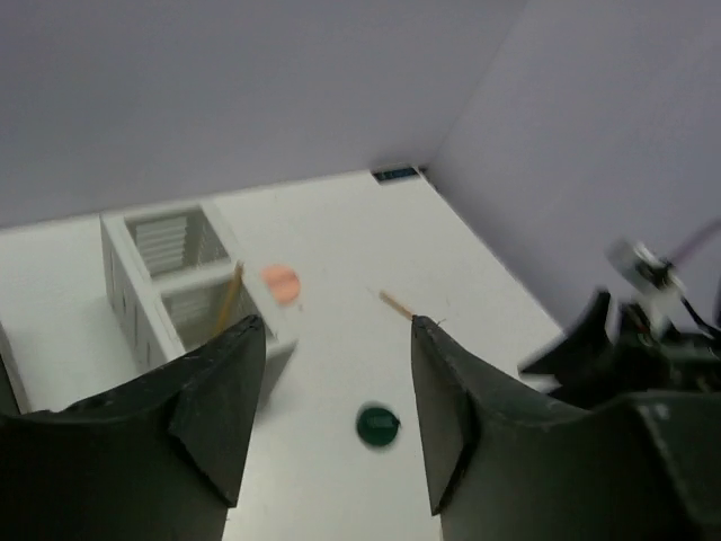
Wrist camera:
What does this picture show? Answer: A robot's or hand-held gripper's dark jaws are open above a white table with a few small items and a divided container on it.
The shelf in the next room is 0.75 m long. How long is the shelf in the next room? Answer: The shelf in the next room is 0.75 m long.
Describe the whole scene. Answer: A white table stands against plain grey-lilac walls, seen from behind two dark gripper jaws. On it are a white container with open compartments, a flat orange-pink disc, a small dark green round object and a thin tan stick. Another stick-like item rests in the container, and some blurry dark equipment is at the right.
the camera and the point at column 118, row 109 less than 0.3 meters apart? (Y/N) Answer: N
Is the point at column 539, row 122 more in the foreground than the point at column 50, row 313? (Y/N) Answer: N
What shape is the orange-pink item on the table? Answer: Flat and round
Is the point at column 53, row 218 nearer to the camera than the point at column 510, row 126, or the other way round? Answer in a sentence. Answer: Out of the point at column 510, row 126 and the point at column 53, row 218, closest to the camera is the point at column 53, row 218.
